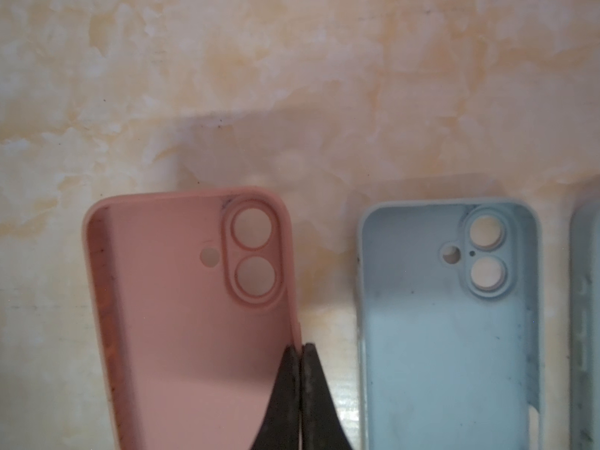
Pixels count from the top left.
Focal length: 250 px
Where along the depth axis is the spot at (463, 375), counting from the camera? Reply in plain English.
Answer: Maybe 0.118 m.
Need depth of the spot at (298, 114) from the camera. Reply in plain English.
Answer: It's roughly 0.121 m from the lens.
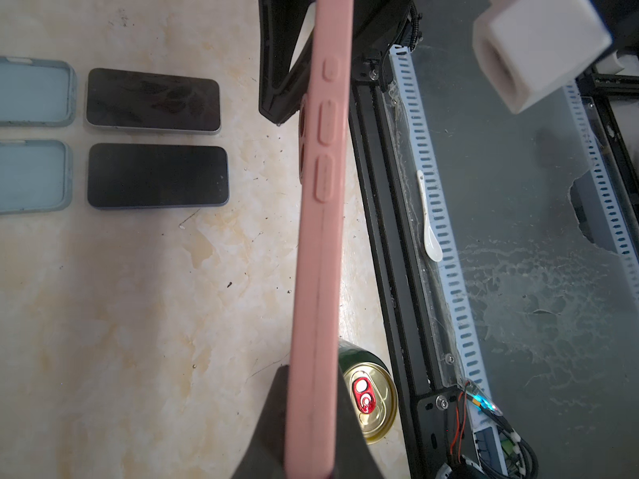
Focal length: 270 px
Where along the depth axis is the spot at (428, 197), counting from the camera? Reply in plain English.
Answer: Maybe 0.406 m.
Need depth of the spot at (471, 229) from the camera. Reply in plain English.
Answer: It's roughly 0.419 m from the lens.
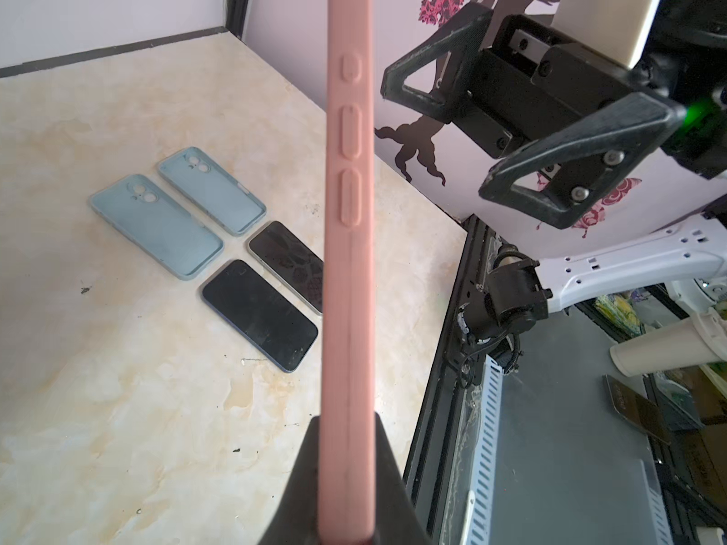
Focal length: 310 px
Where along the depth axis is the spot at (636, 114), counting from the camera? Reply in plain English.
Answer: Maybe 0.145 m.
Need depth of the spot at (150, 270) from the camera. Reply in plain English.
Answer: It's roughly 0.346 m from the lens.
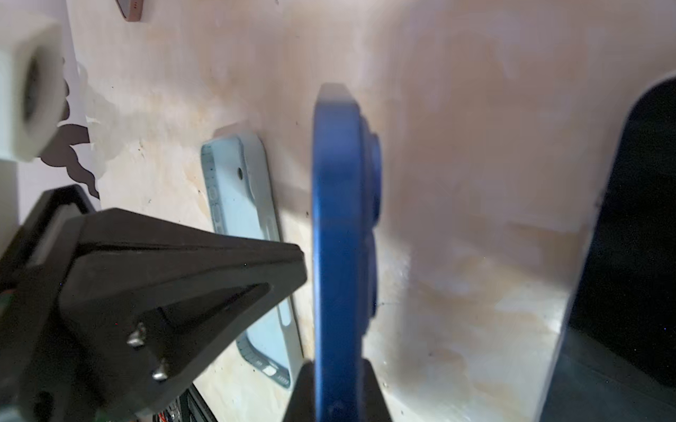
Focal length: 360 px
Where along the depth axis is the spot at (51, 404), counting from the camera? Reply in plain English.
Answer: Maybe 0.101 m.
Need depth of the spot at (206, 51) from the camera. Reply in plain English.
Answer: It's roughly 0.228 m from the lens.
